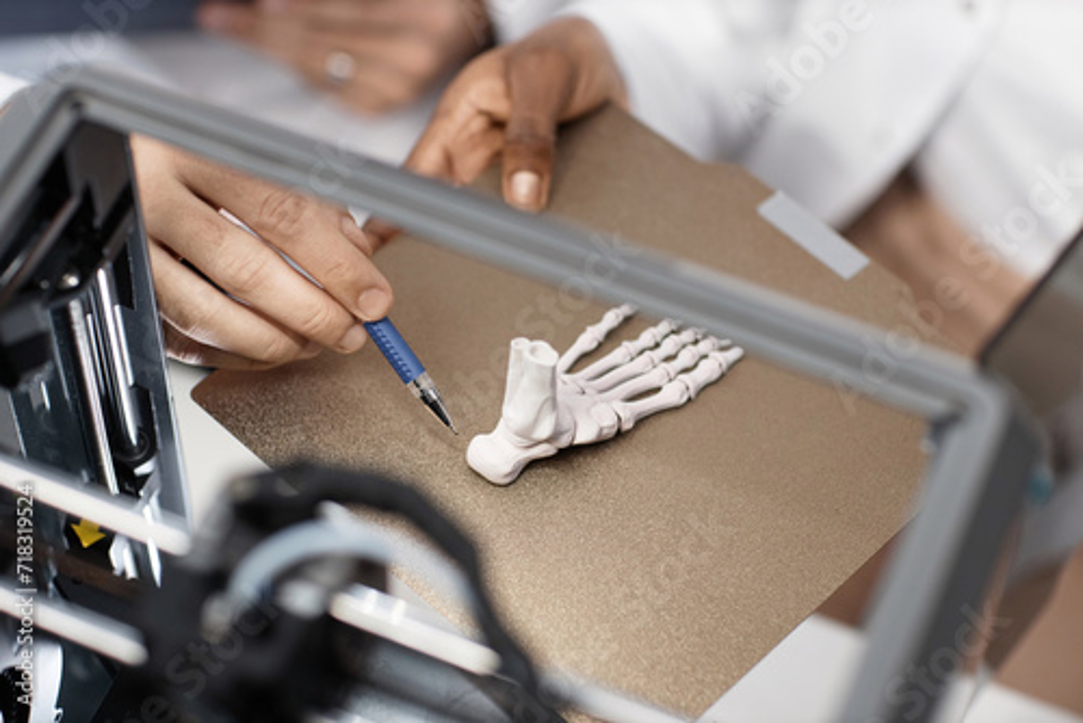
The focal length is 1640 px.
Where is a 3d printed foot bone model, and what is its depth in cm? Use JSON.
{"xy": [594, 390], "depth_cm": 57.1}
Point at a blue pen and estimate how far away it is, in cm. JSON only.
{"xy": [408, 369], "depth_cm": 57.7}
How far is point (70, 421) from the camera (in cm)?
49.0
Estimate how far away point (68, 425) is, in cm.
49.0
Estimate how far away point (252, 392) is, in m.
0.585
